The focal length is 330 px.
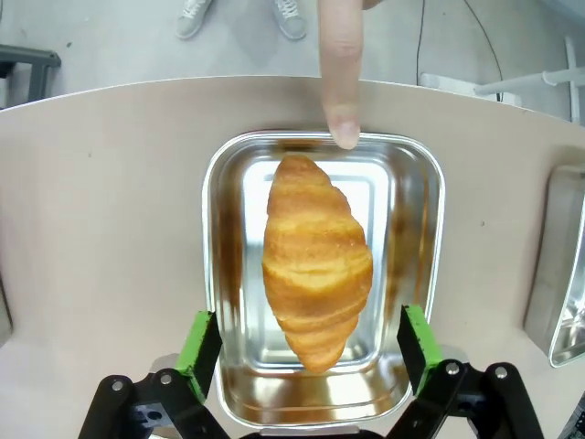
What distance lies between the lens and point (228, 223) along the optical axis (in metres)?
0.205

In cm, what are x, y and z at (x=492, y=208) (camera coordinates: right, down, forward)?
(15.7, -1.4, 22.7)

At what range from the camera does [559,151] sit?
0.218 m

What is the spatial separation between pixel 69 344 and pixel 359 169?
28.3 cm

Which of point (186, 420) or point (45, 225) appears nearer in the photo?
point (186, 420)

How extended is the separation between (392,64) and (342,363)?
42.47 inches

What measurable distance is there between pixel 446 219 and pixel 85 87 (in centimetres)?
128.3

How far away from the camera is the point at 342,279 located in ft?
0.591

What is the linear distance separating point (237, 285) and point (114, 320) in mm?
110

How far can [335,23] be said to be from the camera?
11.5cm

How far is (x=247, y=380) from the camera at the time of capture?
220mm

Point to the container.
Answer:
[226,275]

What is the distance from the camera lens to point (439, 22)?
0.989 metres

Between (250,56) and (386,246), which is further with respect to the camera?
(250,56)

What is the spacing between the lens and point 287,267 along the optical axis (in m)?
0.180

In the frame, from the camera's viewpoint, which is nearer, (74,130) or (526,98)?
(74,130)

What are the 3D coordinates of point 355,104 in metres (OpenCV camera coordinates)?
(0.029, -0.056, 0.143)

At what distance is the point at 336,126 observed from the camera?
0.485 ft
